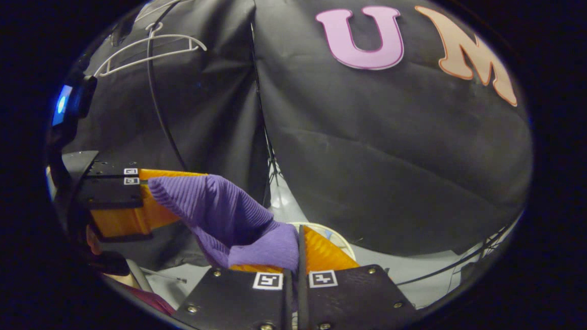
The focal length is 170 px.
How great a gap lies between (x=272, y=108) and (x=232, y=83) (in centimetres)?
23.3

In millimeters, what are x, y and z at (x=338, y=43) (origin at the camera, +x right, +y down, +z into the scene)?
(154, -465, 384)

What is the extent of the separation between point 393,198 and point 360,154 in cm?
24.4

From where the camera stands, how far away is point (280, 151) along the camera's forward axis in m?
0.821

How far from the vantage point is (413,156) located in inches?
16.68

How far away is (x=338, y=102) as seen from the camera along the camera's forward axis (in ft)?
1.670

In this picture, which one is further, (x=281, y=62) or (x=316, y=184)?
(x=316, y=184)

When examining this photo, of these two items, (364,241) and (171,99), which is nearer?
(171,99)

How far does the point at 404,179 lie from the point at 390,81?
0.377 metres

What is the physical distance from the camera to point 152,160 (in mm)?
434

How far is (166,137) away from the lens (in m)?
0.436

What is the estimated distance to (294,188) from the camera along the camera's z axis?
35.14 inches

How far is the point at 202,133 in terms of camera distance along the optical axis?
0.580 m

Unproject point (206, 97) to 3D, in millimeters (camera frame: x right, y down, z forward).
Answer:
(-347, -305, 527)

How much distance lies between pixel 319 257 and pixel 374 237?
0.818 metres

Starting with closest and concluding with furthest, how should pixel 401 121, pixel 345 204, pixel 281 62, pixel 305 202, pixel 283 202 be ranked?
pixel 401 121
pixel 281 62
pixel 345 204
pixel 305 202
pixel 283 202

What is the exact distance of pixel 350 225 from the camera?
0.763 m
